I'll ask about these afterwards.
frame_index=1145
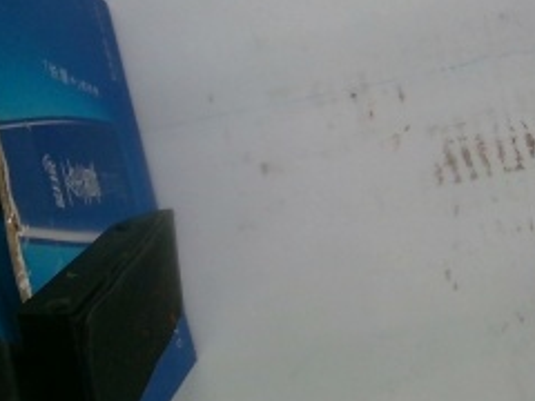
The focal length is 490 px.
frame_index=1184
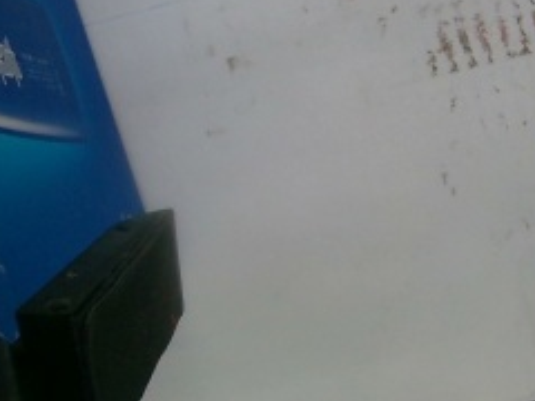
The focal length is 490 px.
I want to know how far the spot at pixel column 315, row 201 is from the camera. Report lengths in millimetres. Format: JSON {"result_mm": 294}
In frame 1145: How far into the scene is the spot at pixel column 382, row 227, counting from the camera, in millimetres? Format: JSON {"result_mm": 322}
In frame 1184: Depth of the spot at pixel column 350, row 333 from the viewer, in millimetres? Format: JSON {"result_mm": 305}
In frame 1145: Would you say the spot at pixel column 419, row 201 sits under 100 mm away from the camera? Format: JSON {"result": false}
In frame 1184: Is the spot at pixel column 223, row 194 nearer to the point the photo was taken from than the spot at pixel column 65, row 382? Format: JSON {"result": false}
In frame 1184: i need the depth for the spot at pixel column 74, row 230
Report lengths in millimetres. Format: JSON {"result_mm": 212}
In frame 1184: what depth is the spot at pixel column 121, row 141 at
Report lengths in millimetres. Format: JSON {"result_mm": 294}
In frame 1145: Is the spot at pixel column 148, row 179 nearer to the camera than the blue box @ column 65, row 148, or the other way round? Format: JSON {"result": "blue box @ column 65, row 148"}
